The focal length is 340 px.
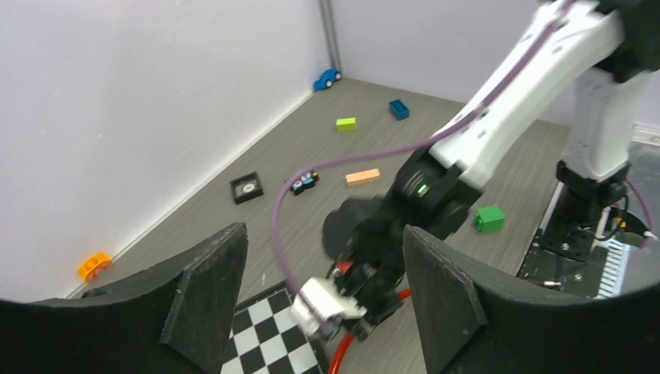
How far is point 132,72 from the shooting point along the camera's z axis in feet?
2.188

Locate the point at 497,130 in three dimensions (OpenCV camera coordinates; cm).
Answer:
(16.1, -5.5, 32.1)

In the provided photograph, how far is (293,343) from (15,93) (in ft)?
1.978

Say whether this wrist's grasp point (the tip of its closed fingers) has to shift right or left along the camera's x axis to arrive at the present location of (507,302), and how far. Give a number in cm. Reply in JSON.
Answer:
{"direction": "right", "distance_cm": 3.7}

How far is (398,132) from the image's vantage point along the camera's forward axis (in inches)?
34.04

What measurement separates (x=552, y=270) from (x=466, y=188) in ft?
1.104

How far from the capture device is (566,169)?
530 mm

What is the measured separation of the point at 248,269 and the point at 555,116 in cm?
79.1

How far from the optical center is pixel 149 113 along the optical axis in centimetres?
71.9

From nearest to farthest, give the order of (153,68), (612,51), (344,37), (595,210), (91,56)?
(612,51)
(595,210)
(91,56)
(153,68)
(344,37)

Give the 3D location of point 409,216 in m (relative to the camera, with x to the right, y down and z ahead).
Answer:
(0.085, 0.030, 0.361)

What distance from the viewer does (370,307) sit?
1.309 feet

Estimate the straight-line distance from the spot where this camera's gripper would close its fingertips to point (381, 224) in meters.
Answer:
0.202

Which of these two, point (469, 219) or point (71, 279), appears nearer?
point (469, 219)

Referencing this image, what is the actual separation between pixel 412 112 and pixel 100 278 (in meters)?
0.838

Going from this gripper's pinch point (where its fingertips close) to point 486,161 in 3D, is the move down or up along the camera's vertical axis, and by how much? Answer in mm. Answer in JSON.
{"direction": "up", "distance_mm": 45}

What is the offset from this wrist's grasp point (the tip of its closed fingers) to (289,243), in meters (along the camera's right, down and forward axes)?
(-0.079, 0.094, 0.533)

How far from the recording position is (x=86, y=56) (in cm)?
60.0

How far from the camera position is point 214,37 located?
0.777 m

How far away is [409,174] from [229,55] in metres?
0.645

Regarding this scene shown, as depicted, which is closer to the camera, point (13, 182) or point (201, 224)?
point (13, 182)

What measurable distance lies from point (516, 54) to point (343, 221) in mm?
237

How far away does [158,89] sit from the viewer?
716 mm

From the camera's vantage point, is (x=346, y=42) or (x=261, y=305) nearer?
(x=261, y=305)

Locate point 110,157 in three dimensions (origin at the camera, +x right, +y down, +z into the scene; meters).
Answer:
(-0.453, -0.064, 0.686)

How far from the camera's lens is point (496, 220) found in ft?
1.959

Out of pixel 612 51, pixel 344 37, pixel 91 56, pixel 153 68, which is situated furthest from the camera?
pixel 344 37
